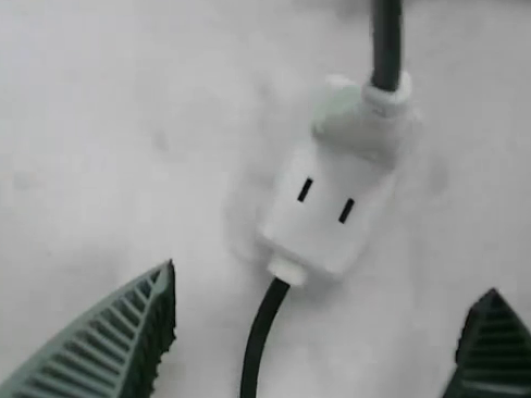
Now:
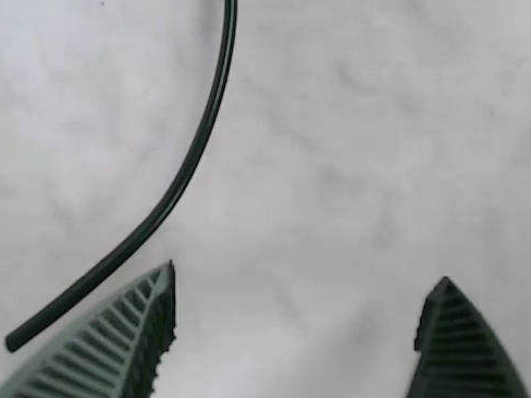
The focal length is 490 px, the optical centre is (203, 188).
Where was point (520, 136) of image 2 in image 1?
[412, 248]
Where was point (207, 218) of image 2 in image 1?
[182, 394]
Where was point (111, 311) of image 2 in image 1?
on the gripper
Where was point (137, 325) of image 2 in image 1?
on the gripper
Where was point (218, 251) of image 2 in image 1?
out of view
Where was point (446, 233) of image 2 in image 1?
[384, 349]
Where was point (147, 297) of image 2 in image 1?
on the gripper
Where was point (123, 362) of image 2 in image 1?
on the gripper
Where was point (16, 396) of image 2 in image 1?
on the gripper
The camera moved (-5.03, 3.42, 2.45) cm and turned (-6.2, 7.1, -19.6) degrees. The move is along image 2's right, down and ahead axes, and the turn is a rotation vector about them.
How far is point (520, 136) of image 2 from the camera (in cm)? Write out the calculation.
In image 1: (412, 248)
Lens distortion: small
Without the rotation = (412, 248) rotated by (6.2, -7.1, 19.6) degrees = (321, 247)
Disparity in x = 321 - 520 = -199 px
Pixels from centre = 321 - 203 = 118 px
Depth = (focal length × move right - pixels from centre × move ahead) / disparity = (490 × (-5.03) - 118 × 2.45) / (-199) = (-2464.7 - 289.1) / (-199) = -2753.8 / (-199) = 13.8 cm
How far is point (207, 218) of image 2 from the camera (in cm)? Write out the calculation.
In image 1: (182, 394)
Lens distortion: small
Without the rotation = (182, 394) rotated by (6.2, -7.1, 19.6) degrees = (65, 310)
Disparity in x = 65 - 207 = -142 px
Pixels from centre = 65 - 203 = -138 px
Depth = (focal length × move right - pixels from centre × move ahead) / disparity = (490 × (-5.03) - (-138) × 2.45) / (-142) = (-2464.7 - (-338.1)) / (-142) = -2126.6 / (-142) = 15.0 cm
